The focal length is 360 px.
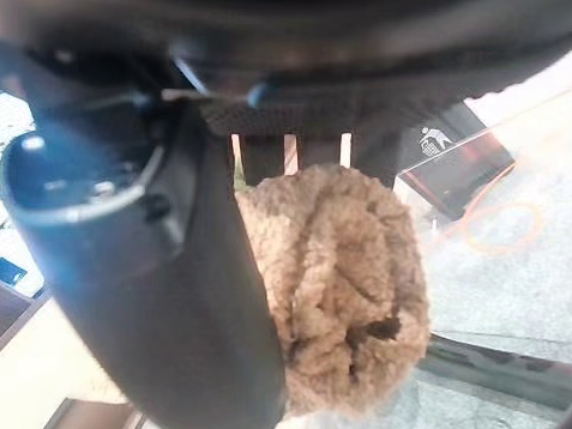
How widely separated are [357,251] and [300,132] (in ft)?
0.100

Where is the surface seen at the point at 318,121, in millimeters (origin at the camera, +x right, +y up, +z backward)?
(6, 18, -71)

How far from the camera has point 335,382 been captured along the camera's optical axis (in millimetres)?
81

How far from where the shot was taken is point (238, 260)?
0.067 metres

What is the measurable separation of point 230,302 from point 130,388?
2.7 centimetres

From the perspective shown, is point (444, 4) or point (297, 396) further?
point (297, 396)

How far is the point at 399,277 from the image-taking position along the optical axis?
8.6 cm

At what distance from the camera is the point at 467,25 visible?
0.166ft

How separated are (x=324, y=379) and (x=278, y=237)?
34mm

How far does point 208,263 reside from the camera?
0.062 metres

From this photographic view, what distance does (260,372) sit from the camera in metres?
0.075

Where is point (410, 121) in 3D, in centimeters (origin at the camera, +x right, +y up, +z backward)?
(2.4, 1.8, -7.1)

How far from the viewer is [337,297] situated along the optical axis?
0.083m

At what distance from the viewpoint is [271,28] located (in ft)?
0.163

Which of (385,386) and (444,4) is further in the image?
(385,386)

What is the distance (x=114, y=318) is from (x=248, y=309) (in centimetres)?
2.4

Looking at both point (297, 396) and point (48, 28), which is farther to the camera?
point (297, 396)

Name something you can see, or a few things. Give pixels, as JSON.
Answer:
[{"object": "cloth", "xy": [339, 283]}]
